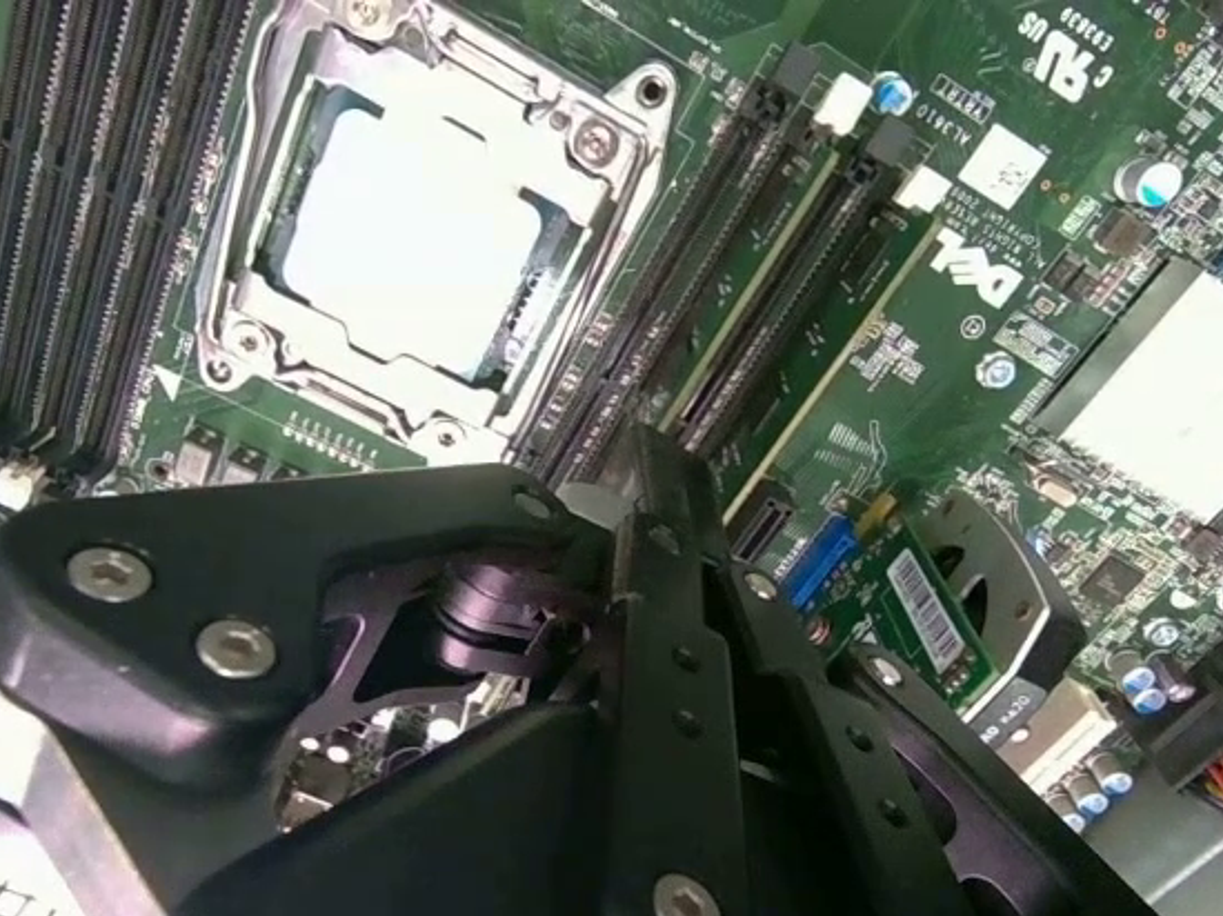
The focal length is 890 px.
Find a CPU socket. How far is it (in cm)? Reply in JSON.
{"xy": [439, 198], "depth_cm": 16.9}
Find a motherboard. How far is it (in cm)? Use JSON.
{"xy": [952, 267], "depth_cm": 18.0}
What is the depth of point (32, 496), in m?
0.196
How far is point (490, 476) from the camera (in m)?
0.120
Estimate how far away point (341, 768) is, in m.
0.249
